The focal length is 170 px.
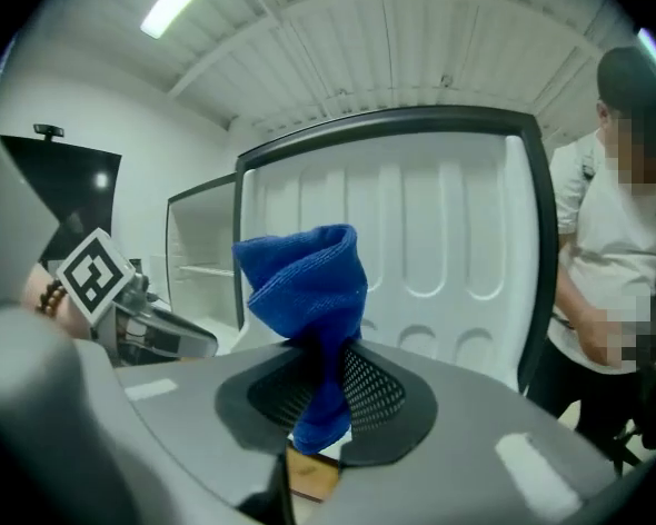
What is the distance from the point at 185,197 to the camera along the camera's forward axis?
1.190 feet

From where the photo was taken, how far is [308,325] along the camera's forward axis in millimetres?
89

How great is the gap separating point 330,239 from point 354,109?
8.455ft

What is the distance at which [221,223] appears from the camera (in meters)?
0.588

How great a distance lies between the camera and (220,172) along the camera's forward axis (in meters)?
1.821

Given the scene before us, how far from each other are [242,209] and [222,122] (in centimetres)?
270.7

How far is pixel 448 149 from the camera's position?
0.407 ft

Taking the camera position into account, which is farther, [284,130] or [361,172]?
[284,130]

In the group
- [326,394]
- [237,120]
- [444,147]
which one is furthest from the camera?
[237,120]

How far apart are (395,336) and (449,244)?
0.109 metres

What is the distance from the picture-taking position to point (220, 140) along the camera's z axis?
1720 mm

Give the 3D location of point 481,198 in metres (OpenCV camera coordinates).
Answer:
(0.146, -0.060, 0.118)

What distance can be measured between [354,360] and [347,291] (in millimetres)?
39

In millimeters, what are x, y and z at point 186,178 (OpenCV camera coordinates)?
(-1585, -916, 1419)

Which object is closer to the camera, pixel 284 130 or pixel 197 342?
pixel 197 342

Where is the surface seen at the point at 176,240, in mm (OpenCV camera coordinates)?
(-481, -64, 425)

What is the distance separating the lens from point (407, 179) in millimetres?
147

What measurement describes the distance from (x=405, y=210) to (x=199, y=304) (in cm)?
67.6

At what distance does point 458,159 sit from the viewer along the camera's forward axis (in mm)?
122

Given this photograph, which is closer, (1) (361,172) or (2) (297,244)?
(2) (297,244)

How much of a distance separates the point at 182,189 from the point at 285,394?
2232 millimetres

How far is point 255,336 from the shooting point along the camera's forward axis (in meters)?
0.227

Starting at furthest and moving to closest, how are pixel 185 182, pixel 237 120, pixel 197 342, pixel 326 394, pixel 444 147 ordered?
pixel 237 120 → pixel 185 182 → pixel 197 342 → pixel 444 147 → pixel 326 394
